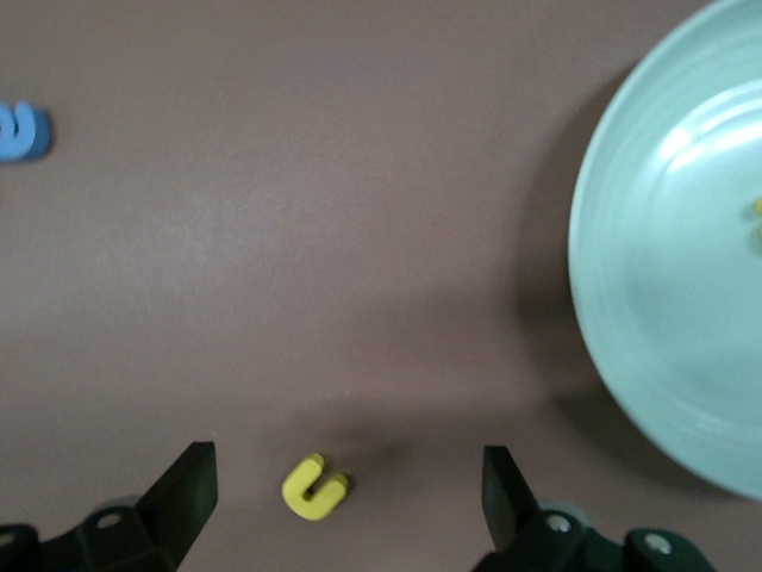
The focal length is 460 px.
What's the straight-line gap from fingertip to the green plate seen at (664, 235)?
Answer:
roughly 154 millimeters
